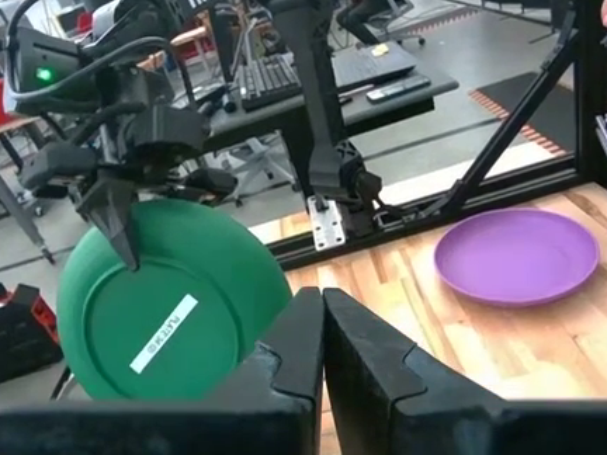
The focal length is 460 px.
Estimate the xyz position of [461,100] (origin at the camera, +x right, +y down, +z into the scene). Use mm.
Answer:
(1102, -892, 3238)

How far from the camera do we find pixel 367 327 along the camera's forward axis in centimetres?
8.2

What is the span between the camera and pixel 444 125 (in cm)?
298.3

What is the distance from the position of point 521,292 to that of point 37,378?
2.262m

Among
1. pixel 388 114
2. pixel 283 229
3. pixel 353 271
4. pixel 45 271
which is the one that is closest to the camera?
pixel 353 271

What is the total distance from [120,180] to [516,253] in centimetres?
50.8

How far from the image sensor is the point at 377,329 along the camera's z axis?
0.082 meters

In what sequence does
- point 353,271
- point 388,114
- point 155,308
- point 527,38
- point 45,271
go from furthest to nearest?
point 527,38 > point 45,271 > point 388,114 > point 353,271 > point 155,308

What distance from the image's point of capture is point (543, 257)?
599 mm

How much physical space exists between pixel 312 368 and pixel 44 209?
4.375m

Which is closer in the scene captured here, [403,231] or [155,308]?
[155,308]

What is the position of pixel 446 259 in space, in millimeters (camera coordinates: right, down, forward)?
(196, 44, 642)

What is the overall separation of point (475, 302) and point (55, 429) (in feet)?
1.974

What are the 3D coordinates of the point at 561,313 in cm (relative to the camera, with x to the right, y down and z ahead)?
(29.2, 9.8, 53.0)

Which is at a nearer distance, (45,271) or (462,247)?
(462,247)

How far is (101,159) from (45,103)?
7.1 cm

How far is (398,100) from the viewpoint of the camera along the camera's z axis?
1087 mm

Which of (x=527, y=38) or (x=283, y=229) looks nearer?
(x=283, y=229)

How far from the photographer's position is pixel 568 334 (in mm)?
505

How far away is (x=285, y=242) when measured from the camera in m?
0.802

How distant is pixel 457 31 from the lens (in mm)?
4682

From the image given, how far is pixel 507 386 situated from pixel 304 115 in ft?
2.468

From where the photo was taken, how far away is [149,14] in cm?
42.0
